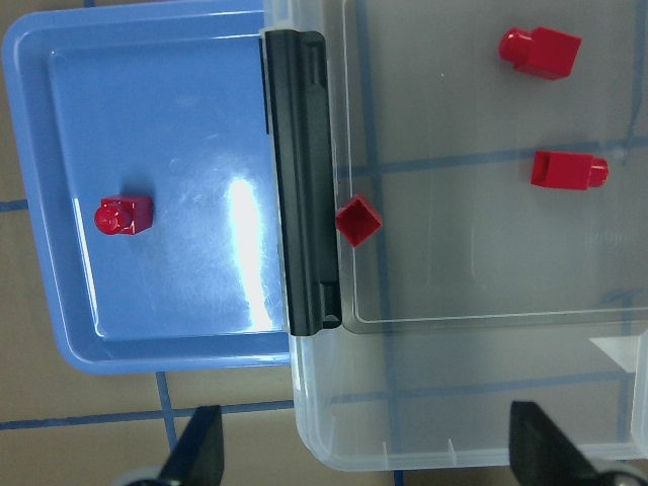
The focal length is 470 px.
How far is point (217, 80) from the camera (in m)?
0.421
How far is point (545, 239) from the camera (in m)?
0.445
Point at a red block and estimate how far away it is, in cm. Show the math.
Pixel: (543, 53)
Edges: (501, 40), (574, 61)
Size in the image = sqrt((574 - 501)**2 + (61 - 40)**2) = 76 px
Physical size ~ 6.1 cm
Distance from the camera = focal length * physical size / size in the image = 470 * 6.1 / 76 = 37.7 cm
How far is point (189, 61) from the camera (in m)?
0.418
